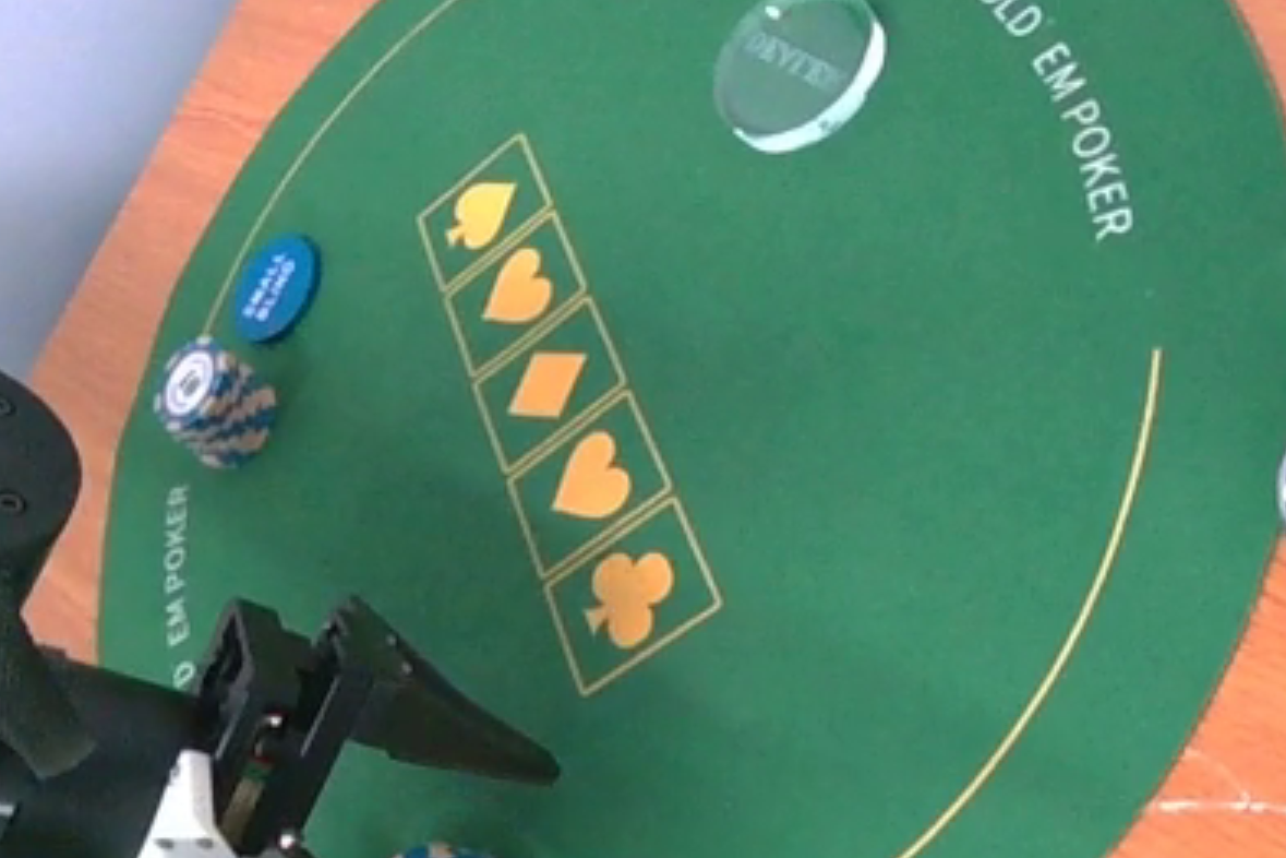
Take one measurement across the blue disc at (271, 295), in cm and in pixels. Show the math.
Actual size ≈ 4.8 cm
Edge pixels: (249, 340), (300, 237)
Size in pixels = √((300 - 249)² + (340 - 237)²) = 115 px
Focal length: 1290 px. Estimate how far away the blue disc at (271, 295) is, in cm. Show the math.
Distance from the camera = focal length · actual size / size in pixels = 1290 · 4.8 / 115 = 53.8 cm
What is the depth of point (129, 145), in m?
0.685
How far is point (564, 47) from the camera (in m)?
0.498
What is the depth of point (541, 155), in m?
0.486
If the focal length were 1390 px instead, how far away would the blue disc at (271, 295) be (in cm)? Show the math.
Distance from the camera = focal length · actual size / size in pixels = 1390 · 4.8 / 115 = 58.0 cm
